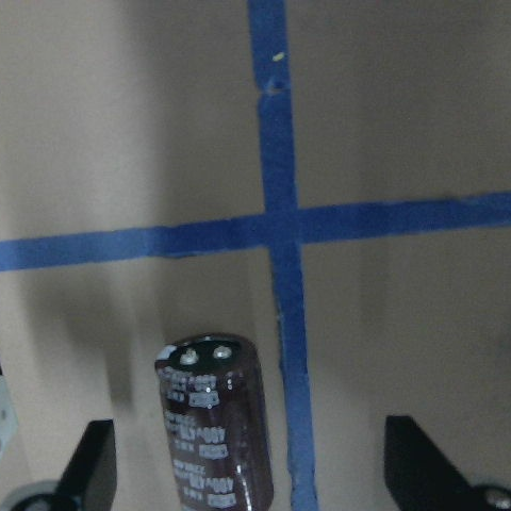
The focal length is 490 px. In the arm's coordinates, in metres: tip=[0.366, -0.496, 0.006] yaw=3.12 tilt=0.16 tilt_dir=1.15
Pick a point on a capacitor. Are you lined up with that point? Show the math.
Capacitor: at (215, 427)
Going straight down, the gripper lands at: (246, 434)
Gap right in the image ≈ -0.008 m
Gap up in the image ≈ 0.017 m
Image right, in the arm's axes = (cos(yaw), sin(yaw)) = (cos(3.12), sin(3.12)) = (-1.000, 0.022)
Image up, in the arm's axes = (-sin(yaw), cos(yaw)) = (-0.022, -1.000)
Move = gap right · image right + gap up · image up = -0.008 · (-1.000, 0.022) + 0.017 · (-0.022, -1.000) = (0.008, -0.017) m
Target = tip + move = (0.366, -0.496) + (0.008, -0.017) = (0.374, -0.513) m
Distance to move = √(0.008² + (-0.017)²) = 0.019 m
Lined up (within 0.02 m)? 0.019 < 0.02, so yes
